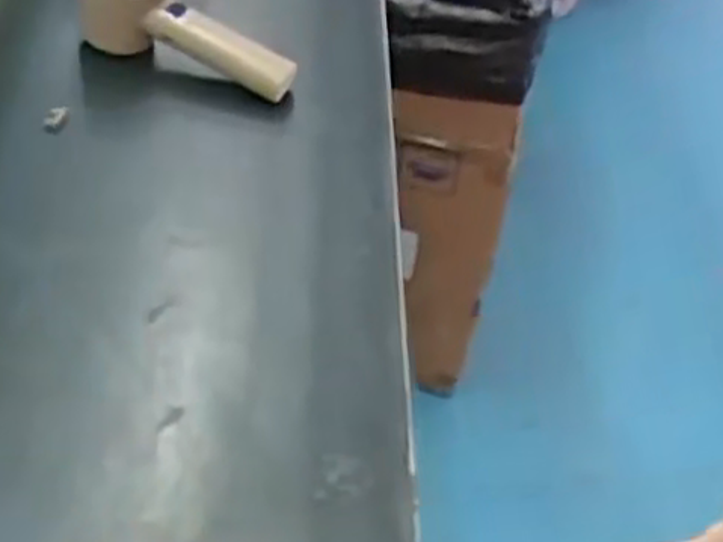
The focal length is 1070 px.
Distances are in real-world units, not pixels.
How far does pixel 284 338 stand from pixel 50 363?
0.416 ft

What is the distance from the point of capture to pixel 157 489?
19.79 inches

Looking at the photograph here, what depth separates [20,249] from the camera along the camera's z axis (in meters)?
0.589

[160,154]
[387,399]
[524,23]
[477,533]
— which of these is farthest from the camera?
[477,533]

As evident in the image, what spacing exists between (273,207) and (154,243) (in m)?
0.080

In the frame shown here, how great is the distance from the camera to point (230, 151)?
0.693 meters

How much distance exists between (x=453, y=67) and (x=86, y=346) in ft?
2.173

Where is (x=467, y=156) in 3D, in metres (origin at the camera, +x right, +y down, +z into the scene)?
(0.115, -0.130, 1.226)

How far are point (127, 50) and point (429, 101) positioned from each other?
1.537 feet

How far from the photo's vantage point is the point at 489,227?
1295 mm

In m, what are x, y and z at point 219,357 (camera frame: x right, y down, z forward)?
(-0.075, 0.045, 0.569)

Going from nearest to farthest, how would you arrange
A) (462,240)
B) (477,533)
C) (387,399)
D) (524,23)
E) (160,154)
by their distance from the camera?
1. (387,399)
2. (160,154)
3. (524,23)
4. (462,240)
5. (477,533)

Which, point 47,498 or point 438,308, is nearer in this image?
point 47,498

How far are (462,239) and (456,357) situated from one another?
19.3 cm

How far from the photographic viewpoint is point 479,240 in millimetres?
1322

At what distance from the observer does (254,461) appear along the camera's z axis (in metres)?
0.525

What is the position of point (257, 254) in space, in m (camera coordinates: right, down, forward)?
(-0.061, -0.010, 0.627)

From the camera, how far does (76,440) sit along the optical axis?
513 mm

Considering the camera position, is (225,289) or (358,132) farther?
(358,132)

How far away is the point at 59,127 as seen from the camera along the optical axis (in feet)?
2.156

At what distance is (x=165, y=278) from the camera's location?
0.597 meters

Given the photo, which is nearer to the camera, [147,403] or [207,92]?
[147,403]

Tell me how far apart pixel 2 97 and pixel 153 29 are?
115 mm
